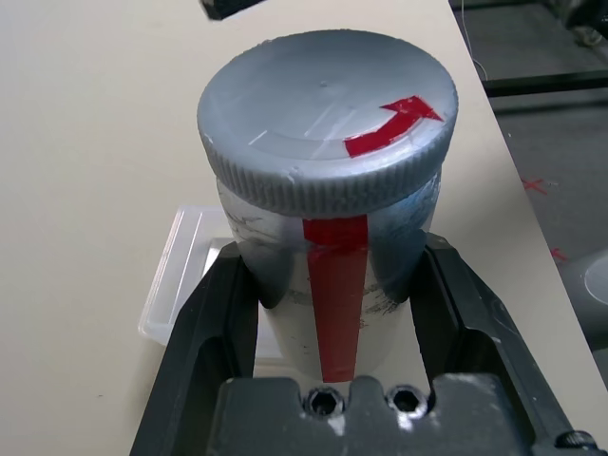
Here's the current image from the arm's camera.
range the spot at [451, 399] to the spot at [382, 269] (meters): 0.031
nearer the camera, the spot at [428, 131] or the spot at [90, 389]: spot at [428, 131]
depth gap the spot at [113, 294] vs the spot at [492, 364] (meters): 0.178
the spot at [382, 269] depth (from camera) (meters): 0.086
